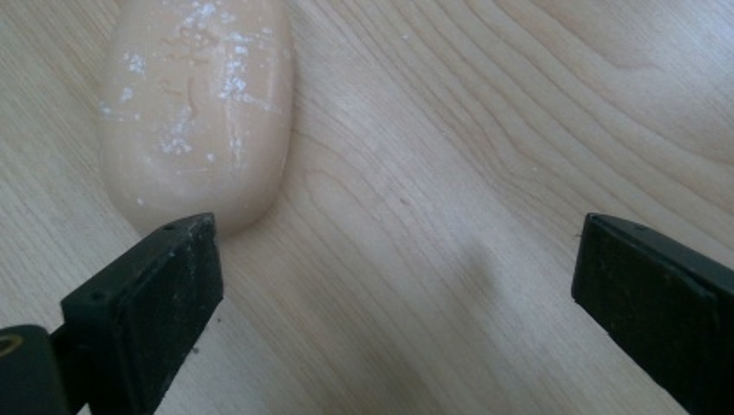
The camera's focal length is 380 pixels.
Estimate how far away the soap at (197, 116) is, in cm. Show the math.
Physical span ≈ 5.4 cm
Endpoints: (99, 116), (289, 116)
Span in the image = 289 - 99 = 190 px
Distance = focal length × physical span / span in the image = 380 × 5.4 / 190 = 10.8 cm
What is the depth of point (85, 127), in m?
0.132
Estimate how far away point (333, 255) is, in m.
0.127
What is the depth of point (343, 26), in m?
0.142
